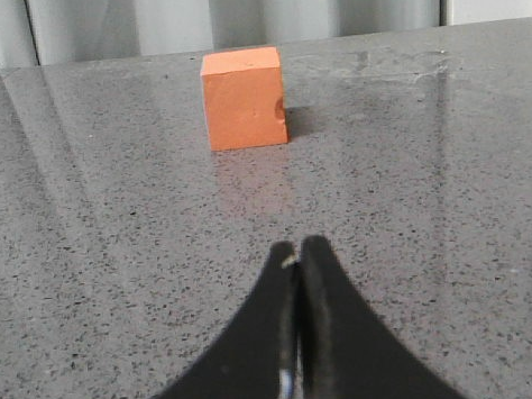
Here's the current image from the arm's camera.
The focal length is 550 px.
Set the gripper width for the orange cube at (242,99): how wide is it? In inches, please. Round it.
about 2 in
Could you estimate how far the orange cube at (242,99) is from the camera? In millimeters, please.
about 395 mm
